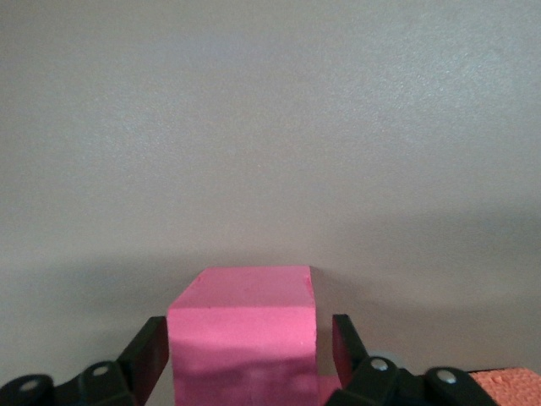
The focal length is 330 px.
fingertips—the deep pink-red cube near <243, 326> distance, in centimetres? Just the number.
3.7
